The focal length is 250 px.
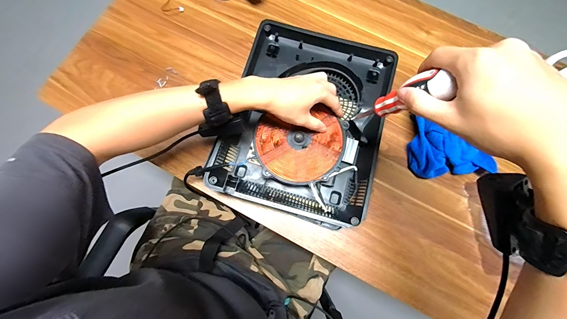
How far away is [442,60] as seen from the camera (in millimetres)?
224

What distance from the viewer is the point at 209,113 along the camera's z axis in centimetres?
34.6

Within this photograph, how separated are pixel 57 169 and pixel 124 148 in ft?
0.231

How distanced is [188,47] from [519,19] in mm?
2250

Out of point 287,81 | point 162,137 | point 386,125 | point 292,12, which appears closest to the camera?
point 162,137

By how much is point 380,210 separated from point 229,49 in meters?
0.450

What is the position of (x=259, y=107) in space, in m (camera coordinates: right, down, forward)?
(-0.035, -0.075, 0.366)

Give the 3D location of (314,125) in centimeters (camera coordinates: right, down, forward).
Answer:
(5.2, -5.6, 41.9)

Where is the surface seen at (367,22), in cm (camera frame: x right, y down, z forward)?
(18.9, -30.6, 57.0)

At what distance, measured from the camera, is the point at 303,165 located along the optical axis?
1.435 feet

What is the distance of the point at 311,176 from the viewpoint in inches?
16.96

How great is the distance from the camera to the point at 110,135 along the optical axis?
0.300m

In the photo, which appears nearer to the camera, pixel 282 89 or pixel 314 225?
pixel 282 89

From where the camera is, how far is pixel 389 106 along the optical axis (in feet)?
0.977

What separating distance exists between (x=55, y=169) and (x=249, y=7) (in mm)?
491

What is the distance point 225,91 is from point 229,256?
1.328 ft

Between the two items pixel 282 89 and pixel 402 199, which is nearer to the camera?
pixel 282 89

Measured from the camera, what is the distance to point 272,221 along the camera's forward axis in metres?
0.476

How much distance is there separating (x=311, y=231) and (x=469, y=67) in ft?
1.137

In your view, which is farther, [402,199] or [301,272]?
[301,272]

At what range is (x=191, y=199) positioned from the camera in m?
0.641

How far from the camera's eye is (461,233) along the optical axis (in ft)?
1.545

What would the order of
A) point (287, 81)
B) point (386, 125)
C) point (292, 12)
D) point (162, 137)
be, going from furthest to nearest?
point (292, 12)
point (386, 125)
point (287, 81)
point (162, 137)
